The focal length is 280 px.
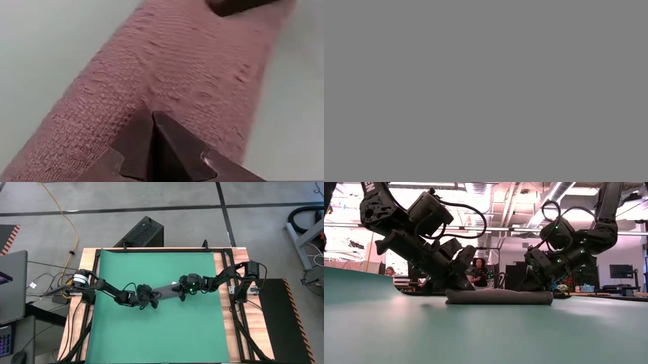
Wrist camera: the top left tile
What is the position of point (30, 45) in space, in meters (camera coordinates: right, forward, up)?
(-0.058, 0.116, 0.020)

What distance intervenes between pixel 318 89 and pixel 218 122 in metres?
0.083

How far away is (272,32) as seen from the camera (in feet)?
0.554

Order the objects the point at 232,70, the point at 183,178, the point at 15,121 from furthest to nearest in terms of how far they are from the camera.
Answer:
the point at 232,70 → the point at 15,121 → the point at 183,178

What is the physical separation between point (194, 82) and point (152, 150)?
0.163 ft

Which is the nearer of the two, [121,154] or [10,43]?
[121,154]

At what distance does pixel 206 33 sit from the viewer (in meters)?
0.145

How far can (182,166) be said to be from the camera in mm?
68

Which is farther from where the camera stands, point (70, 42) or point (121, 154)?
point (70, 42)

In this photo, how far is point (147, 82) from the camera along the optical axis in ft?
0.385

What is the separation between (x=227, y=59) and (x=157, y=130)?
0.067m

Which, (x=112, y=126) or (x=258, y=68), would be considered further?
(x=258, y=68)

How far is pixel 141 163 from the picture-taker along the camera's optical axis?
67 mm

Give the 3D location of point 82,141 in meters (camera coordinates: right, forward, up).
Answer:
(-0.029, 0.099, -0.018)

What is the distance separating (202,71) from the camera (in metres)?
0.131

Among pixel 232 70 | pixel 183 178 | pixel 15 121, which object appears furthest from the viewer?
pixel 232 70

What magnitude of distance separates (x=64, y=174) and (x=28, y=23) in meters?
0.070

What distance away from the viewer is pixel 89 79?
110 mm

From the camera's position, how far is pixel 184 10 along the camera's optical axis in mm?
147

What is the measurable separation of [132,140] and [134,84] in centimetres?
3.9

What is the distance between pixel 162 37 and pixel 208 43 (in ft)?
0.082

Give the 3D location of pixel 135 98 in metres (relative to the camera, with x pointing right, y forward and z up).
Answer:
(-0.011, 0.112, -0.003)

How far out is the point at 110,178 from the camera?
0.195 feet
